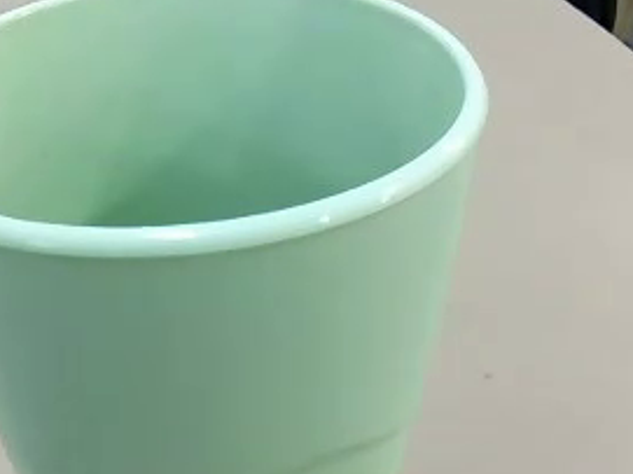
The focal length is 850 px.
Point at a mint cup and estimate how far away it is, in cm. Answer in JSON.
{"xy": [181, 192], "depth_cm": 16.7}
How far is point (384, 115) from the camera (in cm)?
13.9
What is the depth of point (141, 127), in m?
0.16
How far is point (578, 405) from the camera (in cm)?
26.9
